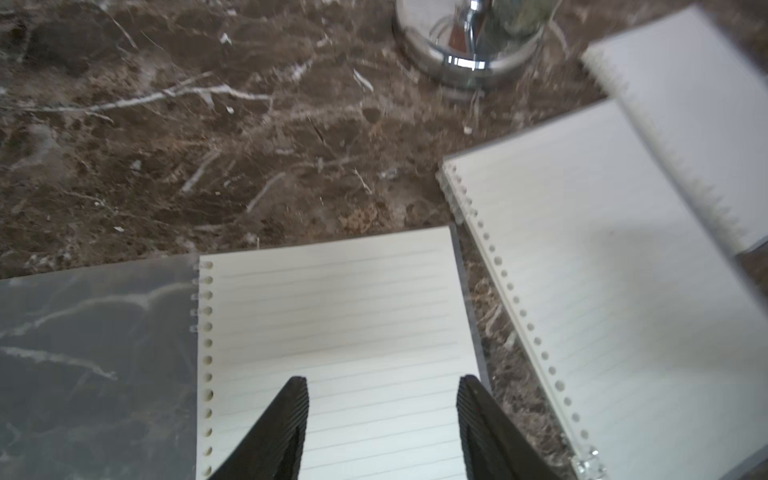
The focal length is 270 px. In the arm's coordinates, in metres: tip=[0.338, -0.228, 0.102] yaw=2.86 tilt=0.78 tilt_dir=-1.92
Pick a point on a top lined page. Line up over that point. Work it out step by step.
Top lined page: at (348, 314)
Going straight down, the gripper lands at: (371, 363)
Offset right in the picture ~ -0.017 m
Offset up in the picture ~ 0.030 m
Picture right, in the arm's axes = (cos(yaw), sin(yaw)) = (cos(2.86), sin(2.86)) = (-0.961, 0.278)
Picture up, in the arm's axes = (-sin(yaw), cos(yaw)) = (-0.278, -0.961)
Move = offset right * picture right + offset up * picture up = -0.017 * (-0.961, 0.278) + 0.030 * (-0.278, -0.961) = (0.008, -0.034) m
New position = tip + move = (0.338, -0.228) + (0.008, -0.034) = (0.346, -0.262) m
Distance to move = sqrt(0.008**2 + (-0.034)**2) = 0.035 m
Lined up before moving (within 0.02 m)? 0.035 >= 0.02, so no
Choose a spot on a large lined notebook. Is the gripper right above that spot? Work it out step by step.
Large lined notebook: at (638, 315)
Going straight down, the gripper lands at: (371, 363)
Offset right in the picture ~ 0.194 m
Offset up in the picture ~ 0.030 m
Picture right, in the arm's axes = (cos(yaw), sin(yaw)) = (cos(2.86), sin(2.86)) = (-0.961, 0.278)
Picture up, in the arm's axes = (-sin(yaw), cos(yaw)) = (-0.278, -0.961)
Move = offset right * picture right + offset up * picture up = 0.194 * (-0.961, 0.278) + 0.030 * (-0.278, -0.961) = (-0.195, 0.025) m
New position = tip + move = (0.338, -0.228) + (-0.195, 0.025) = (0.143, -0.203) m
Distance to move = sqrt((-0.195)**2 + 0.025**2) = 0.197 m
Lined up (within 0.02 m)? 0.197 >= 0.02, so no
